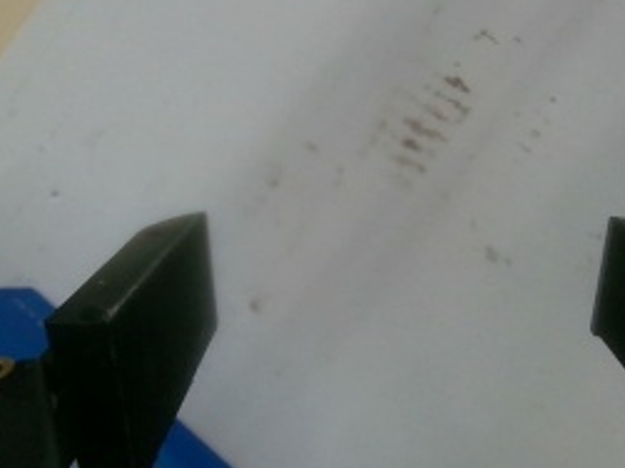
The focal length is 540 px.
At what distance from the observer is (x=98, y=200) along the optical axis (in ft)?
1.181

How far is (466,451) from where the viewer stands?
0.304m

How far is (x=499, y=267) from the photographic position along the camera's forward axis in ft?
1.002

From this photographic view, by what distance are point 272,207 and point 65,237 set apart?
0.459 feet

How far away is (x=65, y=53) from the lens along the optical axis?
0.370 metres

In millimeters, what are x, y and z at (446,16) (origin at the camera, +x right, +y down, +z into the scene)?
(81, -132, 319)

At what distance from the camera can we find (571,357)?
0.295m

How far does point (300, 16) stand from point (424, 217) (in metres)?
0.148

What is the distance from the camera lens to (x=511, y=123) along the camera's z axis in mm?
308

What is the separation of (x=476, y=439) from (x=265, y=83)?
0.248 meters

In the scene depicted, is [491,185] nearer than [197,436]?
Yes

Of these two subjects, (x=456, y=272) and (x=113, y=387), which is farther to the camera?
(x=456, y=272)

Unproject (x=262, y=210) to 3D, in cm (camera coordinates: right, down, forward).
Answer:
(-3.0, -1.5, 33.6)

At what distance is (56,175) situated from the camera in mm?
367

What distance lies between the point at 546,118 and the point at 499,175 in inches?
1.70

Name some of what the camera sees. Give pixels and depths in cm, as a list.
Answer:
- white sheet (519, 80): 30.8 cm

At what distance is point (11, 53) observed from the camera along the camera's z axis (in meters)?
0.379

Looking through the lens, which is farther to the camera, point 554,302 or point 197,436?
point 197,436
